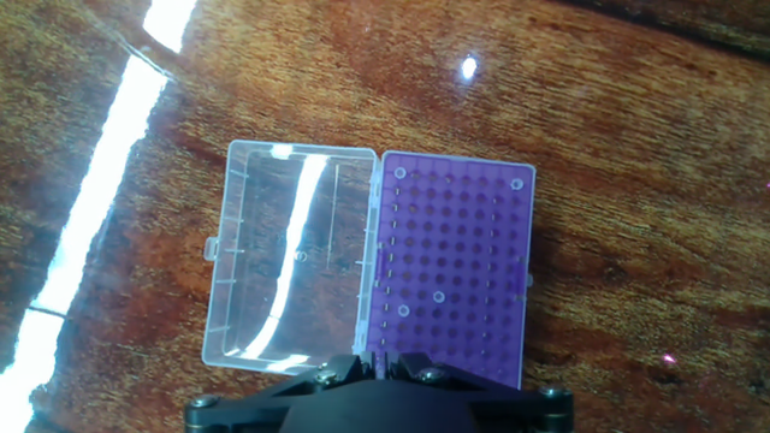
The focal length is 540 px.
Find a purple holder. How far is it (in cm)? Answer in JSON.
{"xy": [455, 205], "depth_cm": 28.7}
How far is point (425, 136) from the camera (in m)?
0.336
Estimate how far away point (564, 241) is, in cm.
33.3
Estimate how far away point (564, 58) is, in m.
0.343
